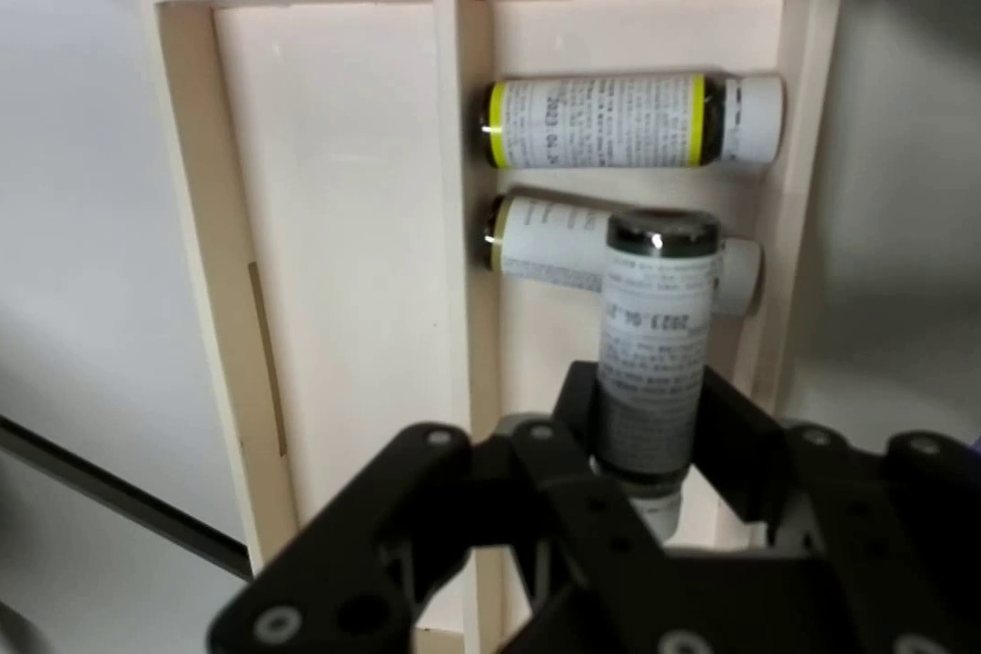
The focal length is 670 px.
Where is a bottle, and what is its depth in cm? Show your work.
Location: (629, 121)
Endpoints: (480, 122), (781, 119)
Apparent size = √((781 - 480)² + (122 - 119)²) = 301 px
True size ≈ 7.8 cm
Distance = focal length × true size / apparent size = 670 × 7.8 / 301 = 17.4 cm
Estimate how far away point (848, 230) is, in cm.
19.5
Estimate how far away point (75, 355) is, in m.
0.275
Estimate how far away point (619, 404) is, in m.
0.148
